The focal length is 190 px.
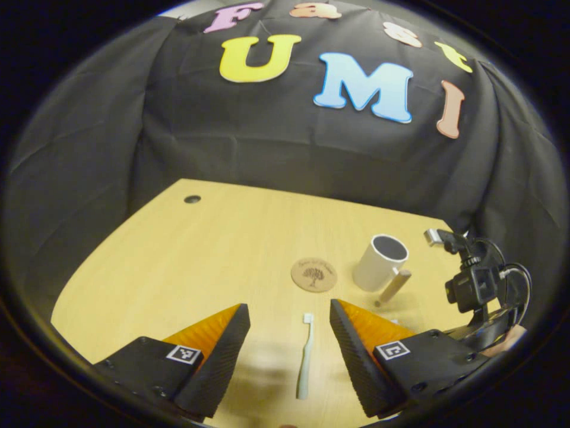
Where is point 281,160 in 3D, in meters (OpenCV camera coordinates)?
(-0.014, -0.254, 0.773)

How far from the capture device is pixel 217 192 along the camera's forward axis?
28.45 inches

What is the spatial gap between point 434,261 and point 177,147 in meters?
1.193

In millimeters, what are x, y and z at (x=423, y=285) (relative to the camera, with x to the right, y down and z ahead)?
(373, 213, 377)

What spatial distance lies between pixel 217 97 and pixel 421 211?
1.146 m

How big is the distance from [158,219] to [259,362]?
0.545 metres

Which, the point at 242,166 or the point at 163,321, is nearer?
the point at 163,321

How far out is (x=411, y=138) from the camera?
63.3cm

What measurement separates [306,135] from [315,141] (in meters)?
0.047

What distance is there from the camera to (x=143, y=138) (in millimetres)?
744

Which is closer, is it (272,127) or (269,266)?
(269,266)

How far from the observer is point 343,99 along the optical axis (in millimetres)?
600

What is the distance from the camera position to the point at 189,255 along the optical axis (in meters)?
0.413

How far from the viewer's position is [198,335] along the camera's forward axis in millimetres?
79

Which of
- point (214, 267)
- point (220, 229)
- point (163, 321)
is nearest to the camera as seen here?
point (163, 321)

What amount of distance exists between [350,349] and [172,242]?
50.3cm

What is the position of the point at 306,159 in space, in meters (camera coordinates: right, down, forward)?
(0.089, -0.260, 0.757)

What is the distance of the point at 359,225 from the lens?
616 millimetres

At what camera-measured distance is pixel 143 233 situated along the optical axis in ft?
1.478

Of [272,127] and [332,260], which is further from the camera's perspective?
[272,127]

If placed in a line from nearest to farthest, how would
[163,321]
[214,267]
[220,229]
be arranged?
[163,321] → [214,267] → [220,229]

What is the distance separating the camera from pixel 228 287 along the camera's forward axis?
1.131 ft

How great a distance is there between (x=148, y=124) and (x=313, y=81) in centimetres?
84.3
